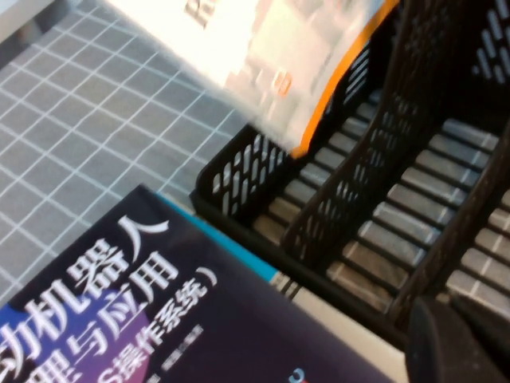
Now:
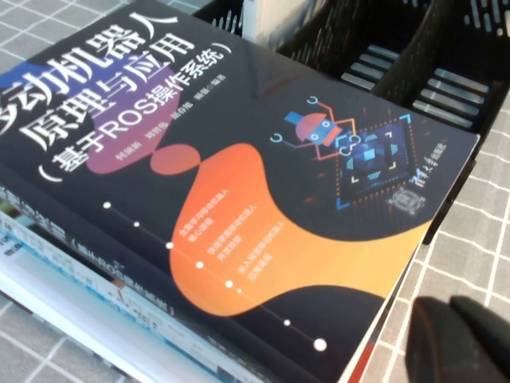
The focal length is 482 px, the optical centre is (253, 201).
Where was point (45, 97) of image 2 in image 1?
[14, 365]
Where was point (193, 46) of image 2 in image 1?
[176, 274]
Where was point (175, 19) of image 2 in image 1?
[166, 225]
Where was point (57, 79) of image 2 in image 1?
[31, 334]
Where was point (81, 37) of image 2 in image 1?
[62, 265]
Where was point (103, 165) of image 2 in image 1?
out of view
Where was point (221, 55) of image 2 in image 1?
[204, 289]
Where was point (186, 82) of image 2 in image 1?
[159, 339]
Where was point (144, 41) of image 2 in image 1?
[126, 266]
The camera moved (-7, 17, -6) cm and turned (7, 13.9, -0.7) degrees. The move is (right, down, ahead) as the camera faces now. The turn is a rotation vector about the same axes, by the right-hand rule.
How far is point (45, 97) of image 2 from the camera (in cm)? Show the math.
In image 1: (14, 365)
Lens distortion: small
With the camera's turn undone = (14, 365) rotated by (-7, -13.9, 0.7) degrees = (-179, 467)
Parallax in y = 467 - 97 = 370 px
Pixels from centre = 467 - 201 = 266 px
Depth = (focal length · move down - pixels from centre · move ahead) / parallax = (482 · 17 - 266 · (-6)) / 370 = (8194 - (-1596)) / 370 = 9790 / 370 = 26.5 cm
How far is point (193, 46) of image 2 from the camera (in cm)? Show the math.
In image 1: (176, 274)
Lens distortion: small
With the camera's turn undone = (176, 274) rotated by (-7, -13.9, 0.7) degrees = (43, 342)
Parallax in y = 342 - 46 = 296 px
Pixels from centre = 342 - 201 = 141 px
Depth = (focal length · move down - pixels from centre · move ahead) / parallax = (482 · 17 - 141 · (-6)) / 296 = (8194 - (-846)) / 296 = 9040 / 296 = 30.5 cm
